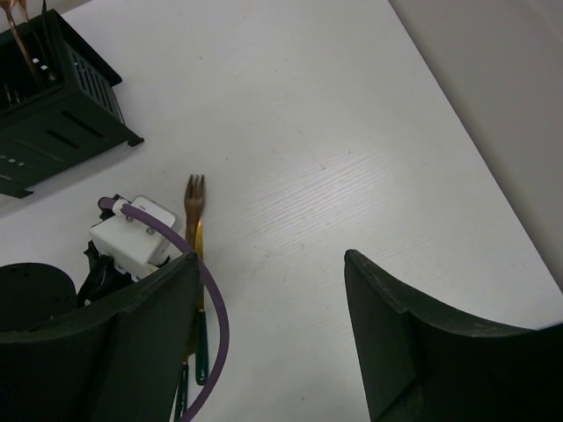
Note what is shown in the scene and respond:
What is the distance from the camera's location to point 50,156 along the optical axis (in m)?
0.410

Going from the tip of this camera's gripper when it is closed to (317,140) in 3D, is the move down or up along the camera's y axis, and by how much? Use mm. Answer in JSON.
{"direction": "up", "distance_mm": 111}

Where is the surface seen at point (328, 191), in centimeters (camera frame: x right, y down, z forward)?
(5.5, -2.7, 42.4)

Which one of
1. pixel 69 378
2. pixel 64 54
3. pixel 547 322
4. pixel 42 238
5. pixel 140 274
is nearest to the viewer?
pixel 69 378

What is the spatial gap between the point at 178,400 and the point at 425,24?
536mm

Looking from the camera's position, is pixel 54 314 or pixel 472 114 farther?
pixel 472 114

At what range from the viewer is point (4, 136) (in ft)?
1.145

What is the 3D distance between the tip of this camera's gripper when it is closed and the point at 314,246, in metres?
0.268

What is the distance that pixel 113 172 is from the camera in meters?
0.458

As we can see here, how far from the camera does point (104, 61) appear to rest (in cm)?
44.0

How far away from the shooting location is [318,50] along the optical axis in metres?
0.461

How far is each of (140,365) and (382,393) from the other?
6.4 centimetres

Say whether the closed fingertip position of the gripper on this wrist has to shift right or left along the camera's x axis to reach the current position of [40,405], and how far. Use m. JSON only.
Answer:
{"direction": "left", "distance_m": 0.035}

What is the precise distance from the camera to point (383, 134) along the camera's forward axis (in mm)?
431

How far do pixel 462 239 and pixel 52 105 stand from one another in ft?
1.506

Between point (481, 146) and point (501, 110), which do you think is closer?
point (501, 110)

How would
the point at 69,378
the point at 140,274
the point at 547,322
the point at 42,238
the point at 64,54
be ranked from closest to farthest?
the point at 69,378 → the point at 140,274 → the point at 64,54 → the point at 547,322 → the point at 42,238

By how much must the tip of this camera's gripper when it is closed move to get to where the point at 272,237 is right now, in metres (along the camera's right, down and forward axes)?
(-0.008, 0.010, 0.271)

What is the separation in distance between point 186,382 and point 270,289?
0.471 feet

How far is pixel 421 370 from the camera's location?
0.217ft

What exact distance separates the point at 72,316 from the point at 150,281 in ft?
0.085

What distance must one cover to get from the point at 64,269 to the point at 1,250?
3.81 inches

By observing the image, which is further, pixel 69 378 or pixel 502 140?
pixel 502 140

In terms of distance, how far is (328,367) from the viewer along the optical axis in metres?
0.387

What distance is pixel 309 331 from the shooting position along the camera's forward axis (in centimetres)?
39.6

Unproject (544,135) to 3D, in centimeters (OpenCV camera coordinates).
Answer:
(25.3, -7.5, 33.2)

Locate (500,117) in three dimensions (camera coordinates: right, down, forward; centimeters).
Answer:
(23.6, -10.4, 37.3)
